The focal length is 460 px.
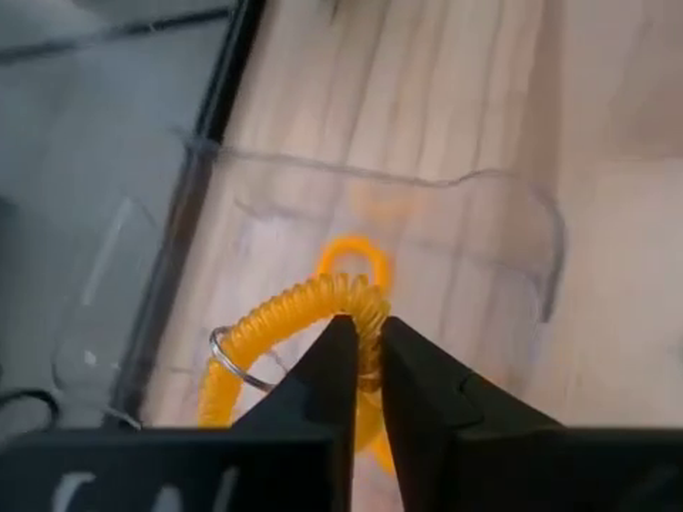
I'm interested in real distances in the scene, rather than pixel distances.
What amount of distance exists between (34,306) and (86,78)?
1.211 metres

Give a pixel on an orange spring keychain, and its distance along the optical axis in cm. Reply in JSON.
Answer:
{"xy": [296, 313], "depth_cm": 10.8}

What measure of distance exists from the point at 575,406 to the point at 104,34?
2.993 meters

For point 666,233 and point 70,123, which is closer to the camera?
point 666,233

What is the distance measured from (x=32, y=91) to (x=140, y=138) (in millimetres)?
1227

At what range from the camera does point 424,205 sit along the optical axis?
0.301 metres

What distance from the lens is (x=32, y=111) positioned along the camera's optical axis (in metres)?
2.547

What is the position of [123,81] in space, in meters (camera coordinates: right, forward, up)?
(-1.053, 2.182, 0.841)

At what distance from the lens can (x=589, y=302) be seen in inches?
9.57

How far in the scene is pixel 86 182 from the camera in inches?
81.60

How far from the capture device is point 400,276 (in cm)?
29.4

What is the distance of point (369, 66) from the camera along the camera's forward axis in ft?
1.177

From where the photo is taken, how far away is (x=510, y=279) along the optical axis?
0.262 metres

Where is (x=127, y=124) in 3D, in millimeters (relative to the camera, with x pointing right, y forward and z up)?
(-973, 2058, 598)

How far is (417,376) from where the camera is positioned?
0.244 feet

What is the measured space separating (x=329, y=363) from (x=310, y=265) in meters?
0.252

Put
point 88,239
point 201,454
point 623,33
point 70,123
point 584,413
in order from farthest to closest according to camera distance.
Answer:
point 70,123
point 88,239
point 623,33
point 584,413
point 201,454

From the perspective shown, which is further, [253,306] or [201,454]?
[253,306]
